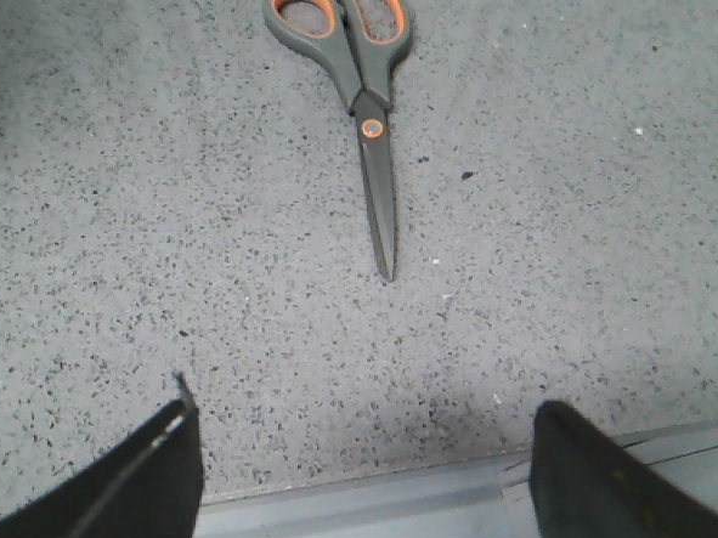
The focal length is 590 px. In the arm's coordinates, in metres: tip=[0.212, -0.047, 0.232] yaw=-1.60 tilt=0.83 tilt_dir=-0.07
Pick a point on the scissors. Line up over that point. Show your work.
Scissors: pixel (361, 61)
Going straight down, the gripper lands at: (364, 508)
Error right in the picture ≈ 0.003 m
Error up in the picture ≈ 0.219 m
Picture right, in the arm's axes = (cos(yaw), sin(yaw)) = (cos(-1.60), sin(-1.60)) = (-0.029, -1.000)
Picture up, in the arm's axes = (-sin(yaw), cos(yaw)) = (1.000, -0.029)
Move = error right × picture right + error up × picture up = 0.003 × (-0.029, -1.000) + 0.219 × (1.000, -0.029) = (0.219, -0.009) m
New position = tip + move = (0.212, -0.047) + (0.219, -0.009) = (0.431, -0.056) m
Distance to move = √(0.219² + (-0.009)²) = 0.219 m
Lined up to begin with (within 0.02 m)? 0.219 ≥ 0.02, so no
